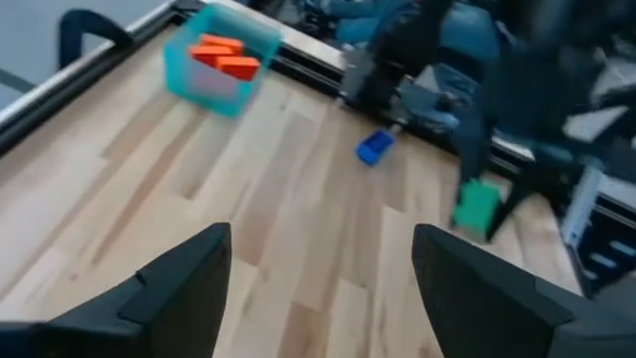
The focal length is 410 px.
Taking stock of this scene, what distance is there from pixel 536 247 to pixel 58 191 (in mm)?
640

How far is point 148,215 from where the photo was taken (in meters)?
0.41

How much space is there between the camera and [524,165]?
0.77 metres

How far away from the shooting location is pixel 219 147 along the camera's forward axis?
0.51m

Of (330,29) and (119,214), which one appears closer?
(119,214)

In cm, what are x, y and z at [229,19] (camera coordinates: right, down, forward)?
(-14.3, -25.8, 64.9)

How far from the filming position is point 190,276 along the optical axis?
0.235 feet

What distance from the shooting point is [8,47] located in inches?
67.60

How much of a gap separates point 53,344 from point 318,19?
7.881 feet

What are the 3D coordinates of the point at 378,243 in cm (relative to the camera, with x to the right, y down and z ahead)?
(7.3, 7.9, 50.8)

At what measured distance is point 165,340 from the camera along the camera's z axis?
0.06m

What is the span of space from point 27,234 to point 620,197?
37.06 inches

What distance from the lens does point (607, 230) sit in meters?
0.77

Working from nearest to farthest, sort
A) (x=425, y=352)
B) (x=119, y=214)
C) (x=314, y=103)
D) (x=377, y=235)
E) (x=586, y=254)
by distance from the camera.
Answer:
(x=119, y=214), (x=425, y=352), (x=377, y=235), (x=314, y=103), (x=586, y=254)

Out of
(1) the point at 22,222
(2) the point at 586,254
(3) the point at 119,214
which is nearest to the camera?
(1) the point at 22,222

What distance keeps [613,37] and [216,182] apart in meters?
0.38

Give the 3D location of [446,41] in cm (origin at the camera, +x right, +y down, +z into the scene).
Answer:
(18.4, -19.8, 59.4)

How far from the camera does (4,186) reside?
1.185 ft

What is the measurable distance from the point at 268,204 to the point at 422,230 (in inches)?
15.13

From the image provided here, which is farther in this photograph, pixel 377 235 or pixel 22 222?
pixel 377 235

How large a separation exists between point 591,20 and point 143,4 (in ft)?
8.62

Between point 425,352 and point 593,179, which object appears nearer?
point 425,352

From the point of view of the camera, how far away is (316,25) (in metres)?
2.27
